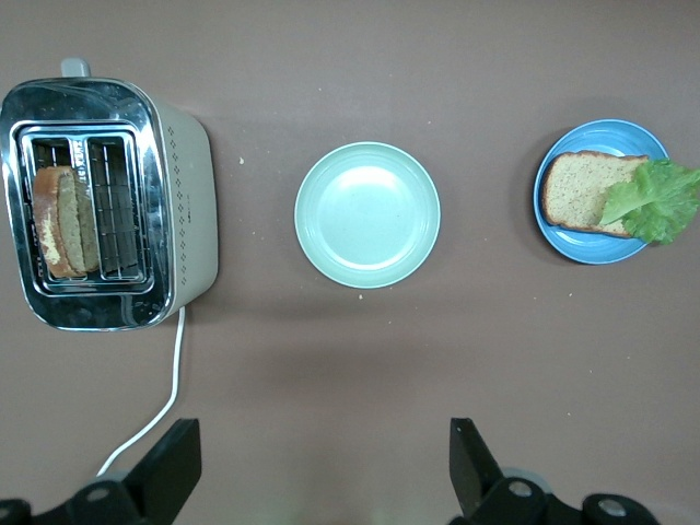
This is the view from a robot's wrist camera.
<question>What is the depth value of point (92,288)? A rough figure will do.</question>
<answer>approximately 0.42 m</answer>
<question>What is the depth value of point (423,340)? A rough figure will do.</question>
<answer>approximately 0.63 m</answer>
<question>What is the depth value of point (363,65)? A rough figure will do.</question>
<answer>approximately 0.57 m</answer>
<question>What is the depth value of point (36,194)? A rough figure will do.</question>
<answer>approximately 0.36 m</answer>
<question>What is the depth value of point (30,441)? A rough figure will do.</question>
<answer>approximately 0.64 m</answer>
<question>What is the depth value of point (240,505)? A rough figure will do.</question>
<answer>approximately 0.67 m</answer>
